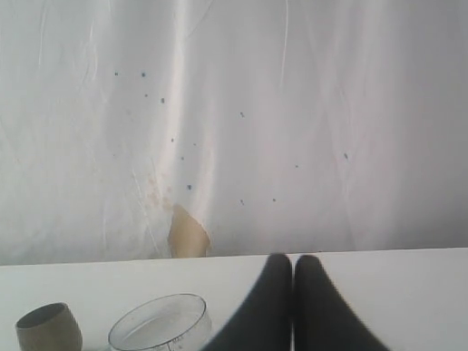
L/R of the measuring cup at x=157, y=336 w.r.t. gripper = left
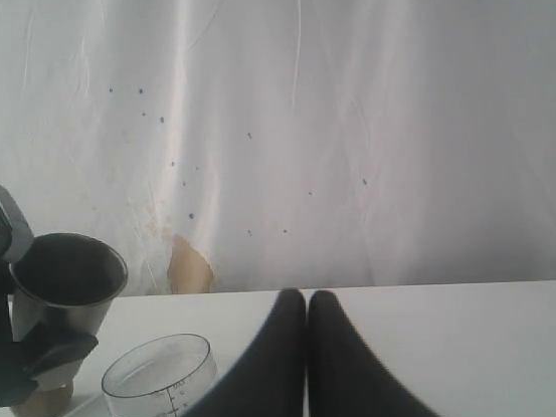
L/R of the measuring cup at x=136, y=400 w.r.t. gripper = left
